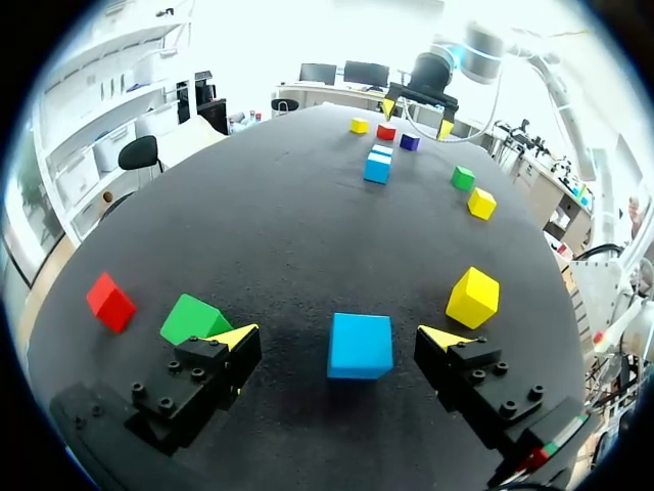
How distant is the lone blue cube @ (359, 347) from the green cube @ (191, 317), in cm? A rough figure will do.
9
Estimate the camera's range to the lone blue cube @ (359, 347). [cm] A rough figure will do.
10
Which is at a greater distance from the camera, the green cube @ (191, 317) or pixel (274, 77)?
pixel (274, 77)
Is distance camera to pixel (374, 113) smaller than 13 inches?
No.
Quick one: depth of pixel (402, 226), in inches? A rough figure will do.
8
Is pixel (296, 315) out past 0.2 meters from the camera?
No.
